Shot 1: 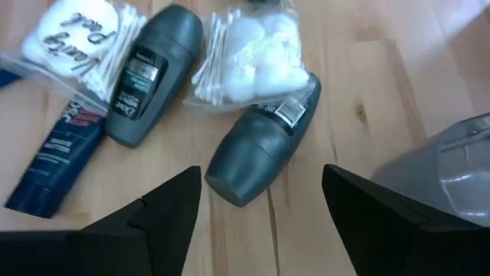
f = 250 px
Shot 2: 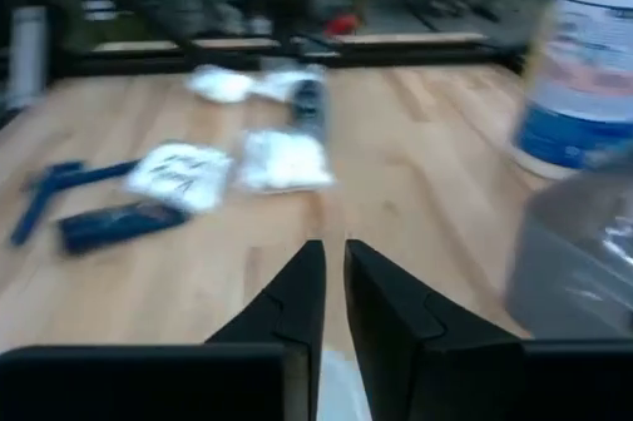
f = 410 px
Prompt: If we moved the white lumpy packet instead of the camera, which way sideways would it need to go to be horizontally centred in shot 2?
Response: Right

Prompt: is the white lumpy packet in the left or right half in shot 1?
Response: Left

